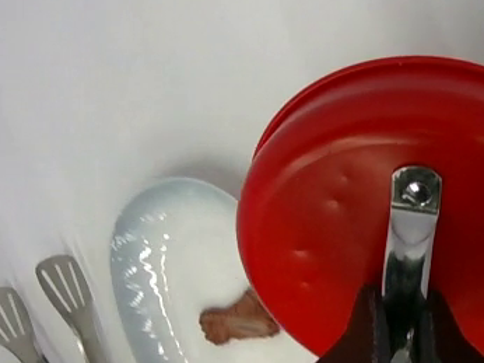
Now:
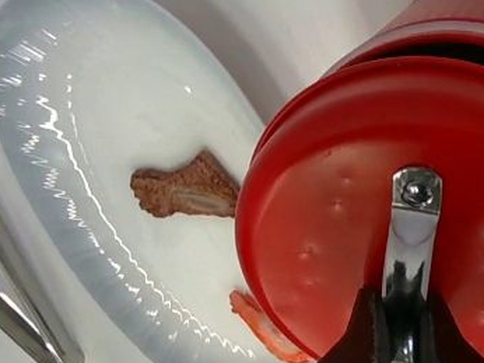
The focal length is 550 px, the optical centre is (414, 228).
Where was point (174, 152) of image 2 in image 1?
[230, 293]
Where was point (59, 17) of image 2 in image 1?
[161, 209]
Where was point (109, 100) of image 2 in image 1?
[189, 261]
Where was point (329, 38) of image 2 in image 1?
hidden
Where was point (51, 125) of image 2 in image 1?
[151, 284]
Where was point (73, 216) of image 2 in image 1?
[160, 352]
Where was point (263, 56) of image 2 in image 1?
hidden
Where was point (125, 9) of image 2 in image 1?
[200, 197]
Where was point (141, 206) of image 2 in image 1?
[206, 338]
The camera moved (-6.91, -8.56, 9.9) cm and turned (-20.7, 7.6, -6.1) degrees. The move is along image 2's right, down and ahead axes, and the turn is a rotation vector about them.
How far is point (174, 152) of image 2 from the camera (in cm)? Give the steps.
Match in image 1: (230, 293)
Lens distortion: small
Without the rotation = (230, 293) rotated by (20.7, -7.6, 6.1) degrees = (141, 63)
Parallax in y = 63 − 152 = -89 px
Pixels from centre = 63 − 228 = -165 px
Depth = (focal length × move down − pixels from centre × move ahead) / parallax = (550 × (-8.56) − (-165) × 9.9) / (-89) = (-4708 − (-1633.5)) / (-89) = -3074.5 / (-89) = 34.5 cm
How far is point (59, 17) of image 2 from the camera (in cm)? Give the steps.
Match in image 1: (161, 209)
Lens distortion: too large to triangulate
Depth by eye ≈ 29.7 cm
